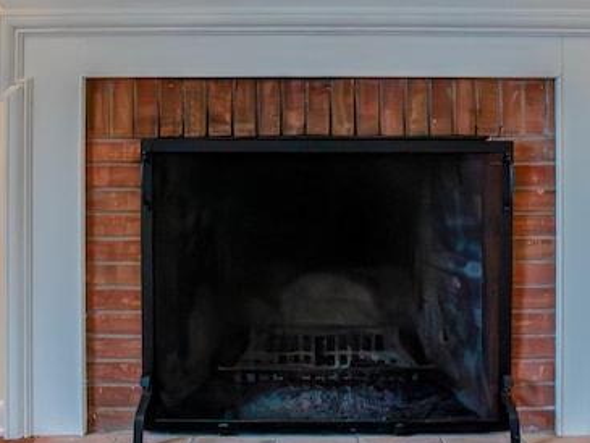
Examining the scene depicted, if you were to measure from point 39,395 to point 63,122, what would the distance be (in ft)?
2.35

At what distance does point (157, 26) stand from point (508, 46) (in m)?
0.91

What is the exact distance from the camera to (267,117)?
1.77 m

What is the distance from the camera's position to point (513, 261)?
5.85 ft

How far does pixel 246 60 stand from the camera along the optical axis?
174 centimetres

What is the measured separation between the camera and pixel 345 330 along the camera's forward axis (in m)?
1.84

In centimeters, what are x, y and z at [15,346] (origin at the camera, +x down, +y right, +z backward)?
(32, -72, -178)

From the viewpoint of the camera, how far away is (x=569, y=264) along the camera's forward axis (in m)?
1.77

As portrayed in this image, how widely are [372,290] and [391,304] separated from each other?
7 cm

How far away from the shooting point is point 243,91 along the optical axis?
1.76m

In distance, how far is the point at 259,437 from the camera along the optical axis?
179cm

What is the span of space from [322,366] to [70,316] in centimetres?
68

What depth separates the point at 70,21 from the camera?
68.0 inches

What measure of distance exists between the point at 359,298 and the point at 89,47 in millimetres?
971

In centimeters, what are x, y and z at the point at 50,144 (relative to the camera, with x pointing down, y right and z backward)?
(-20, -64, -177)

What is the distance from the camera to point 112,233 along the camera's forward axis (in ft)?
5.93

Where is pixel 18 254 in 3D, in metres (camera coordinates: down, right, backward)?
(0.08, -0.72, -1.77)

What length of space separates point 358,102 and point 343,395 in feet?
2.58
